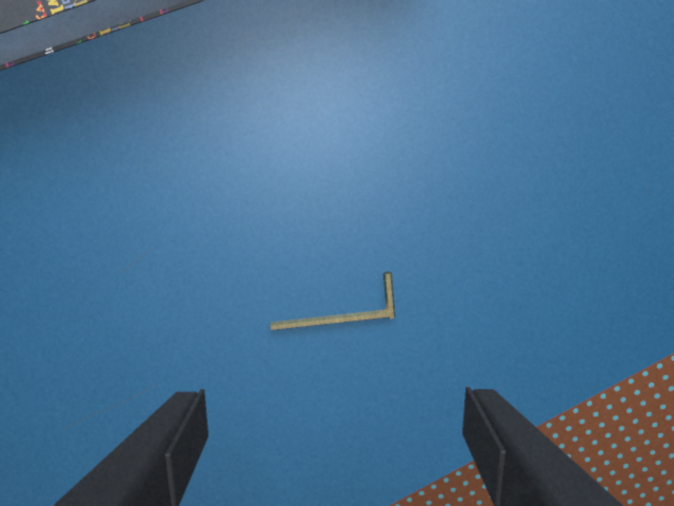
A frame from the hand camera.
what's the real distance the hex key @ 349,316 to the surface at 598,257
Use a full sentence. A string stretched from the hex key @ 349,316 to the surface at 598,257 would measure 10.9 cm.
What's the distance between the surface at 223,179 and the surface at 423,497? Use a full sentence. The distance of the surface at 223,179 from the surface at 423,497 is about 133.3 cm.
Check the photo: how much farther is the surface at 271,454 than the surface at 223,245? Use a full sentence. Along the viewing axis, the surface at 271,454 lies beyond the surface at 223,245 by 2.7 cm.
